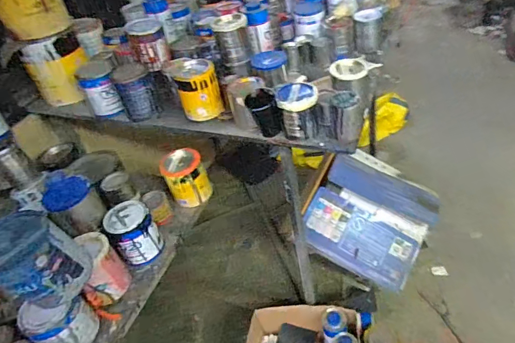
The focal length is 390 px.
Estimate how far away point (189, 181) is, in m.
1.055
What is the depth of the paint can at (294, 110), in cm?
96.6
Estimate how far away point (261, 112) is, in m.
0.936
